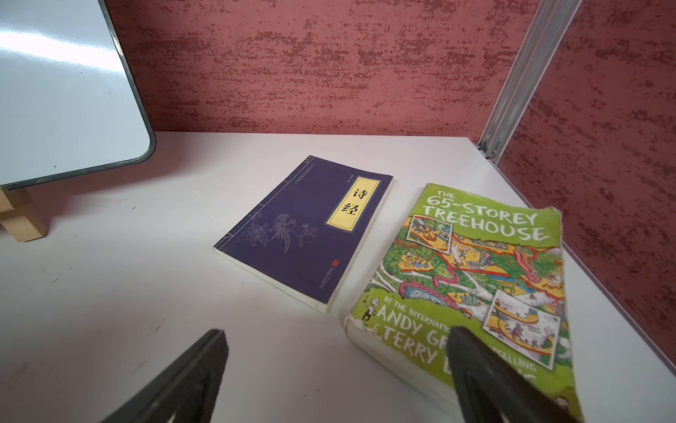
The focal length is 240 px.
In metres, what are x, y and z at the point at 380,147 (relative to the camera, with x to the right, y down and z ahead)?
(0.079, -0.094, 0.400)

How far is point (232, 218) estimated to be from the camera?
27.5 cm

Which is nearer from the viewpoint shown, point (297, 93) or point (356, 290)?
point (356, 290)

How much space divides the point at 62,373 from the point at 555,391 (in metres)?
0.32

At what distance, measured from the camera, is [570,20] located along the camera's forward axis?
0.32 metres

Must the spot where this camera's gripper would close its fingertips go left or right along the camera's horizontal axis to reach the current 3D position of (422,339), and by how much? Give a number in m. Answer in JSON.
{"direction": "right", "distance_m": 0.059}

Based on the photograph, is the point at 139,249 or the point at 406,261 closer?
the point at 406,261

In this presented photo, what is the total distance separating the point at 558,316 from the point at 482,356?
139 millimetres

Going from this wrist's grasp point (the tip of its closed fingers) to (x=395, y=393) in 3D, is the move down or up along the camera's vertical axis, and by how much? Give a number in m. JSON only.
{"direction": "down", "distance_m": 0.068}

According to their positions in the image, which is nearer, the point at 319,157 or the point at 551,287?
the point at 551,287

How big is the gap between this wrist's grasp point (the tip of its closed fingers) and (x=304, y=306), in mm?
116

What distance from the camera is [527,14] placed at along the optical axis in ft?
1.12

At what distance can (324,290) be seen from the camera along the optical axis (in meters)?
0.20

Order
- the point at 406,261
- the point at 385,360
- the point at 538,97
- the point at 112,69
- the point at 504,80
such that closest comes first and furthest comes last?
the point at 385,360, the point at 406,261, the point at 112,69, the point at 538,97, the point at 504,80

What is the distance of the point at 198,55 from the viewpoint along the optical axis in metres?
0.36

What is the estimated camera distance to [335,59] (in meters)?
0.37

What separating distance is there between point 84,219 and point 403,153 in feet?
1.39

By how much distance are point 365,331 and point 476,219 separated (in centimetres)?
16.2

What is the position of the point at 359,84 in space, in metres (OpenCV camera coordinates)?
(0.042, -0.190, 0.395)

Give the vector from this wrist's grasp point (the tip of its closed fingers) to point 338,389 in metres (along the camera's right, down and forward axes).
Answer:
(0.002, 0.067, 0.068)

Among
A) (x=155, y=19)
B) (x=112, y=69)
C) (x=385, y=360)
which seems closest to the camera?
(x=385, y=360)

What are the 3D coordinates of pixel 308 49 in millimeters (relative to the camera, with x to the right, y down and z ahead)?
(-40, -224, 362)

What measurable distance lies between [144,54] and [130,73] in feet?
0.54

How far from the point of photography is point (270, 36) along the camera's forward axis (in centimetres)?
35.1

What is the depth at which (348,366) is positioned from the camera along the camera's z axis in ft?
0.57

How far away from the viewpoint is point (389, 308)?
175 millimetres

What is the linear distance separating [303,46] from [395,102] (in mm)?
174
